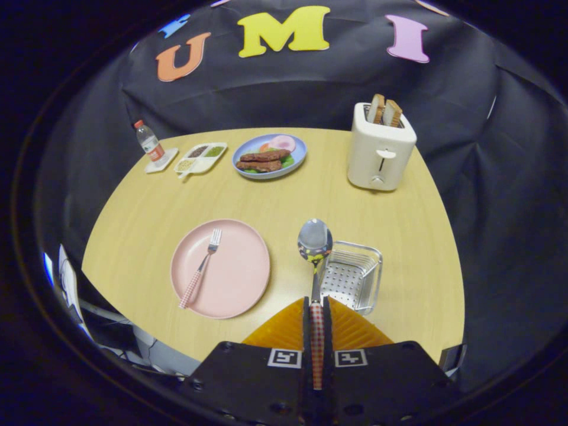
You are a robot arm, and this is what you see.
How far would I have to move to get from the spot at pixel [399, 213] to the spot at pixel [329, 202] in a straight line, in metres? Estimated: 0.156 metres.
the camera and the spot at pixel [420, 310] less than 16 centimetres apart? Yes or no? no
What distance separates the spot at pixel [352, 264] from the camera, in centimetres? That's 28.9 centimetres.
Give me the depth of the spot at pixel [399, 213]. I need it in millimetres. About 353 millimetres.
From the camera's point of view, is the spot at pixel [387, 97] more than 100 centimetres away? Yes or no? no
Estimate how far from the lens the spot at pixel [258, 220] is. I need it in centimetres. About 38.9 centimetres from the camera.
